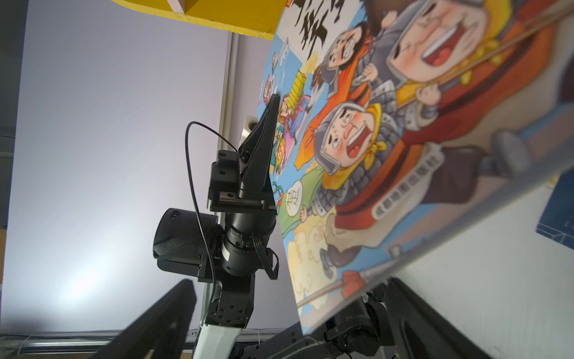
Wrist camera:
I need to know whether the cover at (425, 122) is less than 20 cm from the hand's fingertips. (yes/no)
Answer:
yes
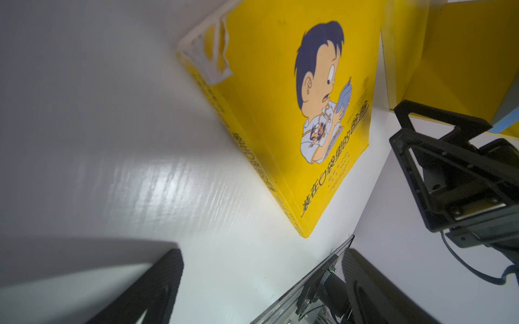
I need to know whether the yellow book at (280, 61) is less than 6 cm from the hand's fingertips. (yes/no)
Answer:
no
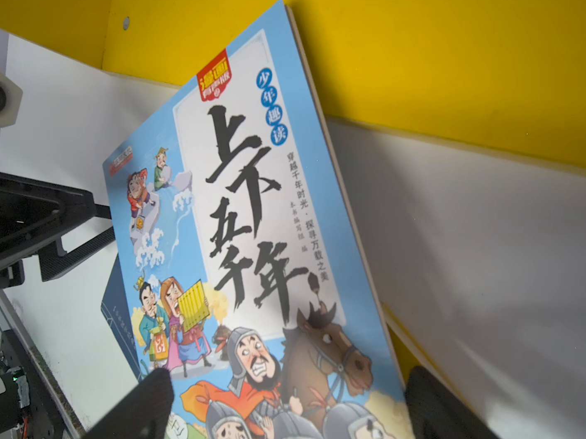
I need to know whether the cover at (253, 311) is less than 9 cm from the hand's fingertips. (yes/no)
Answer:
yes
